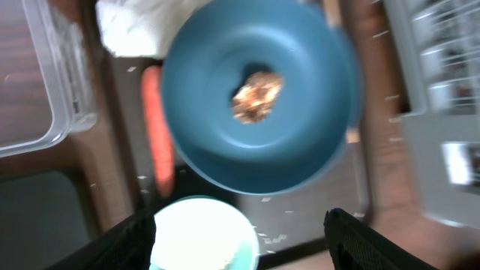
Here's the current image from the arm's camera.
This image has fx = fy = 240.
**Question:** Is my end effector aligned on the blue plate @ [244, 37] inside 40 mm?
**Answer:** Nope

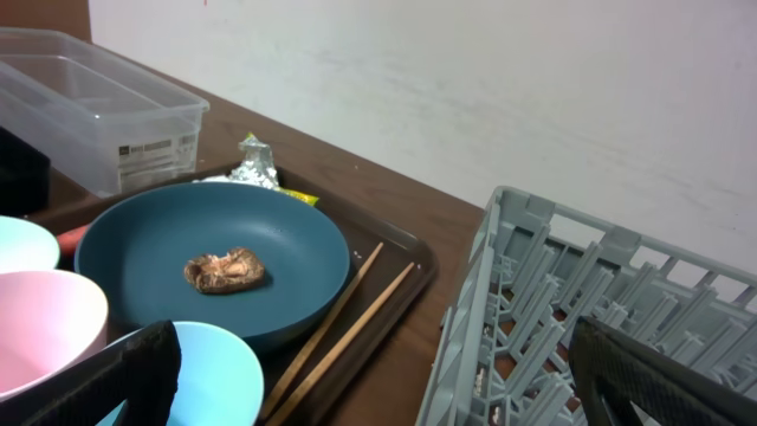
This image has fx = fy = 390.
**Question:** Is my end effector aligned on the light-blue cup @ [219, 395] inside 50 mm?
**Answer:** Nope

